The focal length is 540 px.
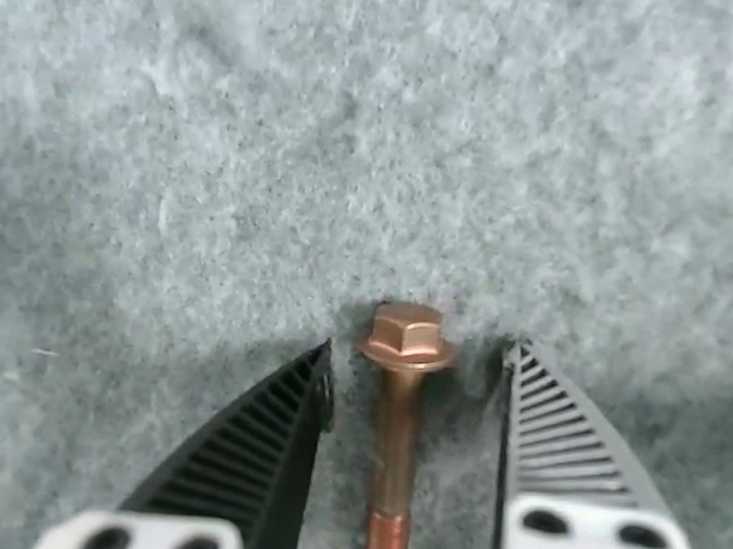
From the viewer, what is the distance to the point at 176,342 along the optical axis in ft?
0.433

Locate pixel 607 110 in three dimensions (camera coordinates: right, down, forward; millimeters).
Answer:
(47, -32, 106)

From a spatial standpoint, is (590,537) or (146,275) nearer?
(590,537)

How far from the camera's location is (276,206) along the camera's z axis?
12.2 centimetres

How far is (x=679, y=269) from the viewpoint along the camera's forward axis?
108mm

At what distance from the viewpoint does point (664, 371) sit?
0.112m

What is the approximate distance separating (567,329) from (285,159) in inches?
2.78

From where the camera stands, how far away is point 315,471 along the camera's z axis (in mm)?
131

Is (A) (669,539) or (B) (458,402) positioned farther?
(B) (458,402)

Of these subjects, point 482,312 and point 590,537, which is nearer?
point 590,537

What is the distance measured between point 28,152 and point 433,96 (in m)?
0.097

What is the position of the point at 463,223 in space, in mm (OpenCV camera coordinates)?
(20, -11, 115)

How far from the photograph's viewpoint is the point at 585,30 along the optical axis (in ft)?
0.343

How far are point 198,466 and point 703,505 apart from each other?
10.4 cm

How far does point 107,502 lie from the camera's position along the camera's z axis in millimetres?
144

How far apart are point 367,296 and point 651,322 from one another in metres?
0.059

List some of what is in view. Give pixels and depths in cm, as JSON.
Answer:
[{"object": "grey desk", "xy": [342, 136], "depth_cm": 11.6}, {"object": "copper bolt", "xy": [399, 437], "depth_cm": 11.7}]

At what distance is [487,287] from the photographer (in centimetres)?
11.6
